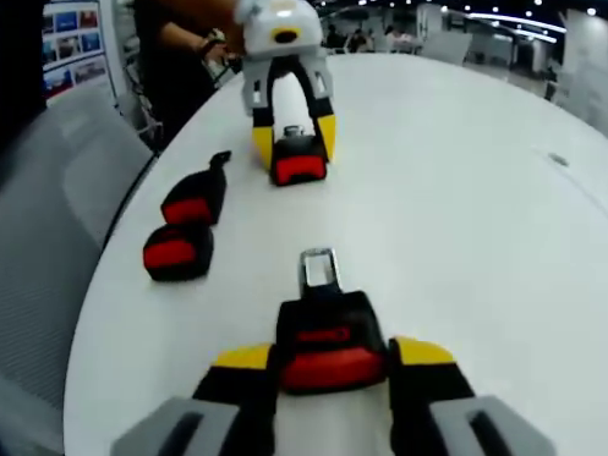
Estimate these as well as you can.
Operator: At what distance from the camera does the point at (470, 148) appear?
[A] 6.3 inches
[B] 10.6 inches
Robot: [B]
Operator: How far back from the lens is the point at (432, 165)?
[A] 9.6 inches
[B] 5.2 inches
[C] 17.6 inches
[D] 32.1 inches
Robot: [A]
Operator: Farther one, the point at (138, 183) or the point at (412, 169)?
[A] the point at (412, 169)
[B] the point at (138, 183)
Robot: [B]
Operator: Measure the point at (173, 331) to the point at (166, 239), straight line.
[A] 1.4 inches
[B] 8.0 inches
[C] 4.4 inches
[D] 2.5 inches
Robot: [D]
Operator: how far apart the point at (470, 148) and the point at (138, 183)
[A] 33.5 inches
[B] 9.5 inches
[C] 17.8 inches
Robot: [C]
